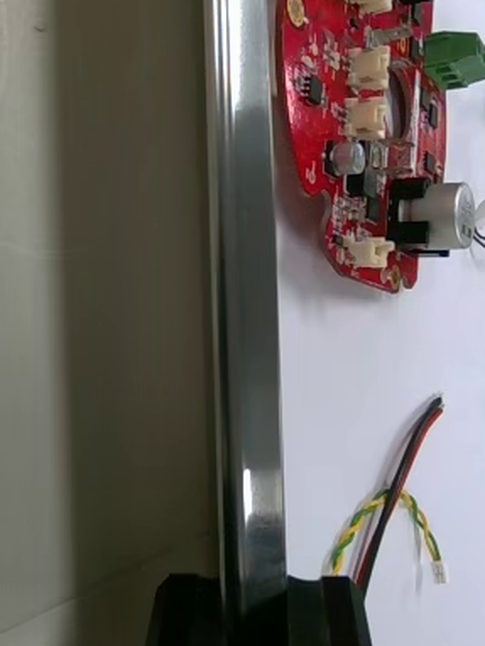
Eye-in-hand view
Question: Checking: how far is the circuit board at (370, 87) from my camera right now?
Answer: Its depth is about 13.7 cm.

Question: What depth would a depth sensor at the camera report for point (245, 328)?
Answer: That's 9.7 cm.

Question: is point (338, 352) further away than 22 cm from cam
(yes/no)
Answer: No.

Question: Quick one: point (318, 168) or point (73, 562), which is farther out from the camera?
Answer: That's point (318, 168).

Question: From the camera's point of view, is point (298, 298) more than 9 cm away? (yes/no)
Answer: Yes.

